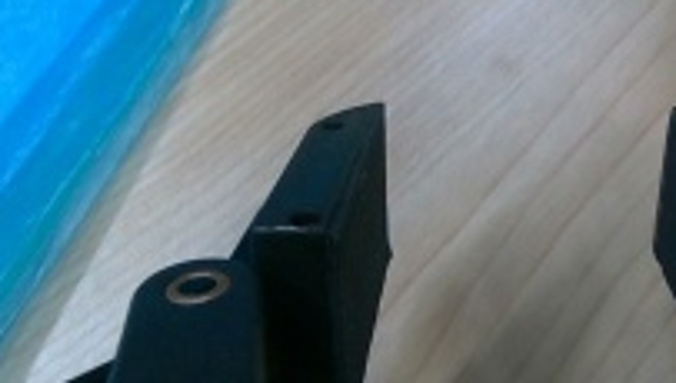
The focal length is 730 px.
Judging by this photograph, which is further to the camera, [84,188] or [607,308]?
[84,188]

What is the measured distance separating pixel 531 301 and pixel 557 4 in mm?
66

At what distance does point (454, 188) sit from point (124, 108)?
6.8 cm

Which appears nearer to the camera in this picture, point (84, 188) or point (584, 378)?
point (584, 378)

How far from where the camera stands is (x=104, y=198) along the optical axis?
0.146 metres

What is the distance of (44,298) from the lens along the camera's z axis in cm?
14.0

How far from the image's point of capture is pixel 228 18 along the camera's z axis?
158mm

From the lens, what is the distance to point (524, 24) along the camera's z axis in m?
0.149

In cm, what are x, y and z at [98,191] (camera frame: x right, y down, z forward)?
(-4.5, 0.0, 14.7)

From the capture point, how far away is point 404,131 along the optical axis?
0.470 ft

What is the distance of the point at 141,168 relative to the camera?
0.484 ft

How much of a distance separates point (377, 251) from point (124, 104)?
0.257 ft

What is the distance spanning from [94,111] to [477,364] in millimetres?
90

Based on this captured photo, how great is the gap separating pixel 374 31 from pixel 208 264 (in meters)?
0.089

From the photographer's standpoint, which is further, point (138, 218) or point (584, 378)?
point (138, 218)

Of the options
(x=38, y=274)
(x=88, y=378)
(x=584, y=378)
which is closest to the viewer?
(x=88, y=378)

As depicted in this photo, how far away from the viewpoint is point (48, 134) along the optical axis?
0.153m

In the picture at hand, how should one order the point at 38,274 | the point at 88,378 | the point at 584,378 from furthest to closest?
the point at 38,274, the point at 584,378, the point at 88,378

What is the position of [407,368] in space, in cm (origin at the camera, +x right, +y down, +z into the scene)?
(1.2, 3.0, 12.7)

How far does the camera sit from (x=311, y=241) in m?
0.075

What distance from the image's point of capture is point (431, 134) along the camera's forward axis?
14.2 centimetres

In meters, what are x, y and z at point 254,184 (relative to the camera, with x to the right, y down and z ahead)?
(-0.015, -0.001, 0.143)
